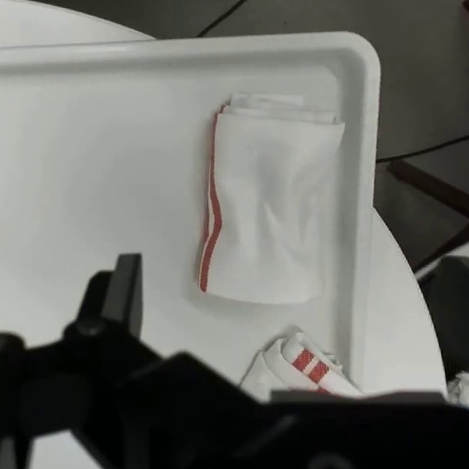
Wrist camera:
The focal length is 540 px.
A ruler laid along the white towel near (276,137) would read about 16.6 centimeters.
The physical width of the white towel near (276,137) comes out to 9.8 centimeters.
